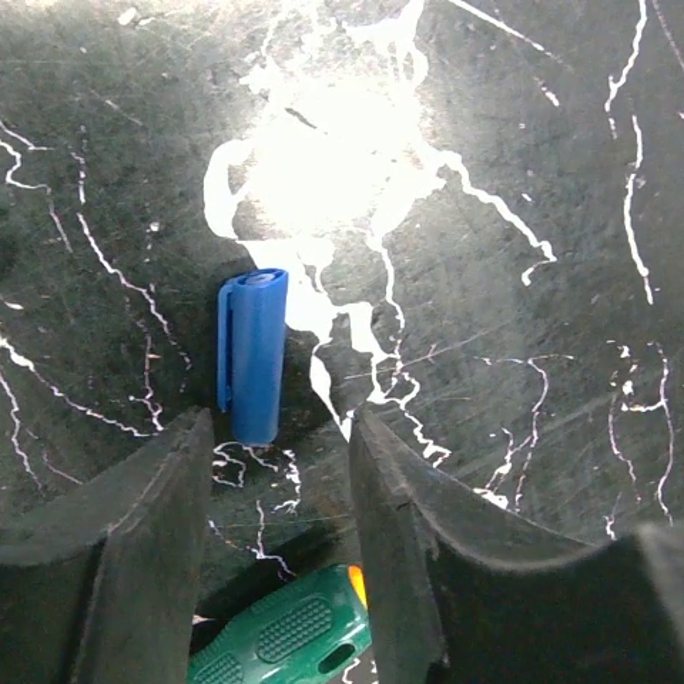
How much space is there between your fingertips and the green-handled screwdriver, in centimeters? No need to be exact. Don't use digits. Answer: Six centimetres
